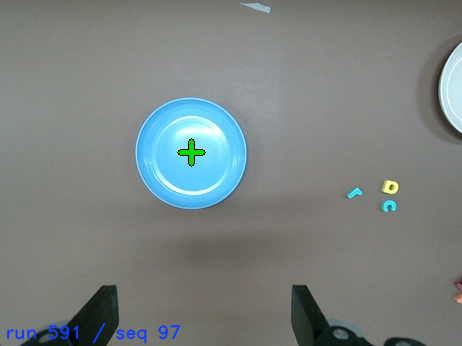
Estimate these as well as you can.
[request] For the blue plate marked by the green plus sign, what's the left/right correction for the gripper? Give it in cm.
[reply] left: 5.0 cm
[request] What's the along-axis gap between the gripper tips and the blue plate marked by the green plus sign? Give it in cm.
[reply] 38.9 cm
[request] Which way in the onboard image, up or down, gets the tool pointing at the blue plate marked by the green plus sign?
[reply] up
